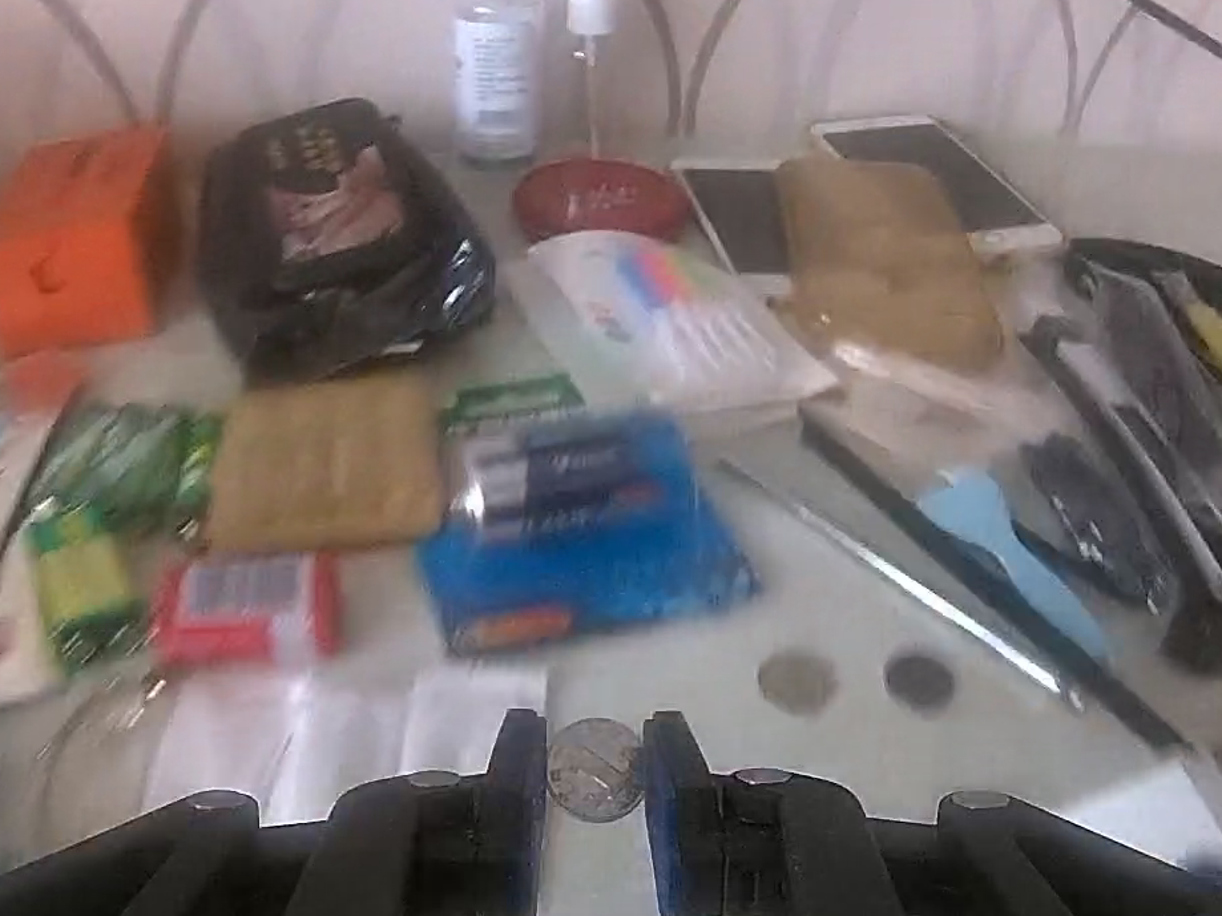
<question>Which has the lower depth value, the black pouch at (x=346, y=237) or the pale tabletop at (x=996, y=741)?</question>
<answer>The pale tabletop.</answer>
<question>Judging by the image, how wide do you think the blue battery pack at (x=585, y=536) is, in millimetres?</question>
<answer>~80 mm.</answer>
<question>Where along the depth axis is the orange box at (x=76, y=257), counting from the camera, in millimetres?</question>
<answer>~318 mm.</answer>
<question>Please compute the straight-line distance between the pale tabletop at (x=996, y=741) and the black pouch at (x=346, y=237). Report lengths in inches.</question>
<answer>~10.4 in.</answer>
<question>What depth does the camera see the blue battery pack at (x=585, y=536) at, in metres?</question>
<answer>~0.261 m.</answer>
